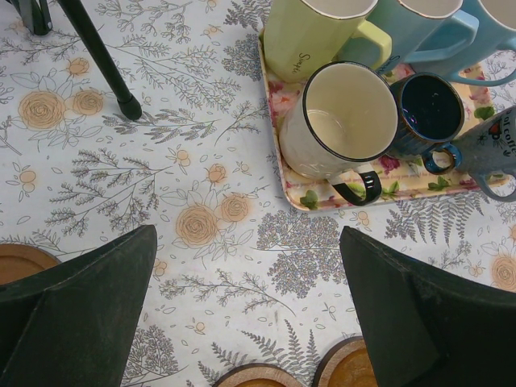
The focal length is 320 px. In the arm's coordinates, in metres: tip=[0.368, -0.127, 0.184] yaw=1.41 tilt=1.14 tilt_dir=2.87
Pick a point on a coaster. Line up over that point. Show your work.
Coaster: pixel (22, 261)
Where the gripper would land: (210, 256)
Offset right in the picture ≈ -0.157 m
Offset up in the picture ≈ -0.008 m
Picture right, in the arm's axes = (cos(yaw), sin(yaw)) = (cos(1.41), sin(1.41)) = (0.160, 0.987)
Picture up, in the arm's axes = (-sin(yaw), cos(yaw)) = (-0.987, 0.160)
Move = offset right × picture right + offset up × picture up = -0.157 × (0.160, 0.987) + (-0.008) × (-0.987, 0.160) = (-0.017, -0.156) m
Goal = tip + move = (0.368, -0.127) + (-0.017, -0.156) = (0.351, -0.283) m
Length of the move = √((-0.017)² + (-0.156)²) = 0.157 m
Already lined up (within 0.02 m)? 0.157 ≥ 0.02, so no
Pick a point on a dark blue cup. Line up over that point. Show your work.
Dark blue cup: pixel (430, 109)
Where the gripper would land: (210, 256)
Offset right in the picture ≈ 0.221 m
Offset up in the picture ≈ 0.153 m
Picture right, in the arm's axes = (cos(yaw), sin(yaw)) = (cos(1.41), sin(1.41)) = (0.160, 0.987)
Picture up, in the arm's axes = (-sin(yaw), cos(yaw)) = (-0.987, 0.160)
Move = offset right × picture right + offset up × picture up = 0.221 × (0.160, 0.987) + 0.153 × (-0.987, 0.160) = (-0.116, 0.243) m
Goal = tip + move = (0.368, -0.127) + (-0.116, 0.243) = (0.252, 0.116) m
Length of the move = √((-0.116)² + 0.243²) = 0.269 m
Already lined up (within 0.02 m)? 0.269 ≥ 0.02, so no
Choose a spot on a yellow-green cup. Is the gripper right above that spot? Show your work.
Yellow-green cup: pixel (307, 31)
Where the gripper would land: (210, 256)
Offset right in the picture ≈ 0.061 m
Offset up in the picture ≈ 0.177 m
Picture right, in the arm's axes = (cos(yaw), sin(yaw)) = (cos(1.41), sin(1.41)) = (0.160, 0.987)
Picture up, in the arm's axes = (-sin(yaw), cos(yaw)) = (-0.987, 0.160)
Move = offset right × picture right + offset up × picture up = 0.061 × (0.160, 0.987) + 0.177 × (-0.987, 0.160) = (-0.165, 0.089) m
Goal = tip + move = (0.368, -0.127) + (-0.165, 0.089) = (0.203, -0.038) m
Length of the move = √((-0.165)² + 0.089²) = 0.187 m
Lined up (within 0.02 m)? 0.187 ≥ 0.02, so no
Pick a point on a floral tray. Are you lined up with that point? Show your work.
Floral tray: pixel (405, 179)
Where the gripper would land: (210, 256)
Offset right in the picture ≈ 0.220 m
Offset up in the picture ≈ 0.089 m
Picture right, in the arm's axes = (cos(yaw), sin(yaw)) = (cos(1.41), sin(1.41)) = (0.160, 0.987)
Picture up, in the arm's axes = (-sin(yaw), cos(yaw)) = (-0.987, 0.160)
Move = offset right × picture right + offset up × picture up = 0.220 × (0.160, 0.987) + 0.089 × (-0.987, 0.160) = (-0.053, 0.231) m
Goal = tip + move = (0.368, -0.127) + (-0.053, 0.231) = (0.315, 0.104) m
Length of the move = √((-0.053)² + 0.231²) = 0.237 m
Lined up (within 0.02 m)? 0.237 ≥ 0.02, so no
